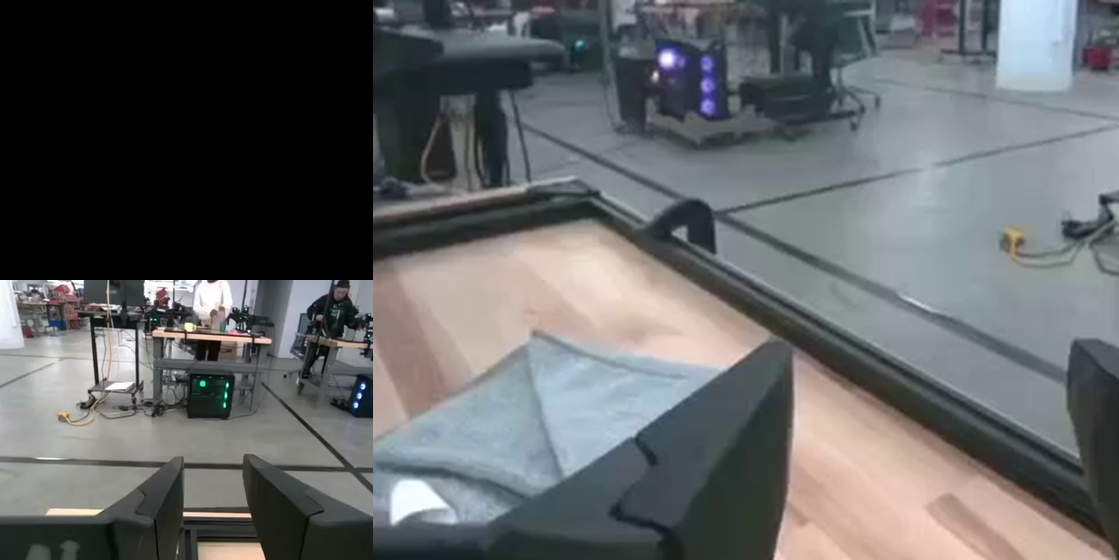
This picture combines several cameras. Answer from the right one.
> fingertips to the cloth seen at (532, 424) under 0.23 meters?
no
